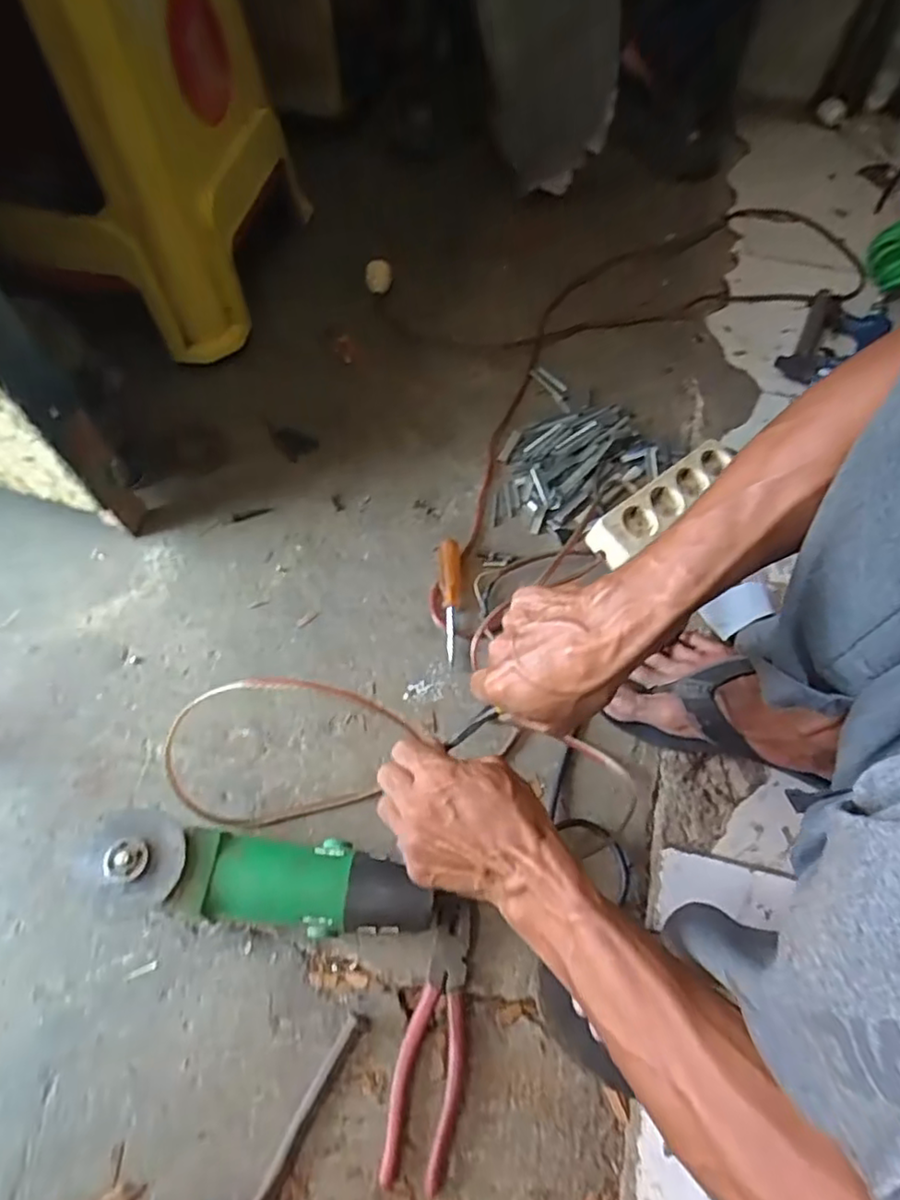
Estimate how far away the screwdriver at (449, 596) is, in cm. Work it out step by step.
Opposite edges: (450, 539), (450, 667)
True size parallel to the image plane ≈ 13.4 cm
Size in the image = 667 − 539 = 128 px
Focal length ≈ 640 px
Distance from the camera = focal length × true size / size in the image = 640 × 13.4 / 128 = 67.0 cm
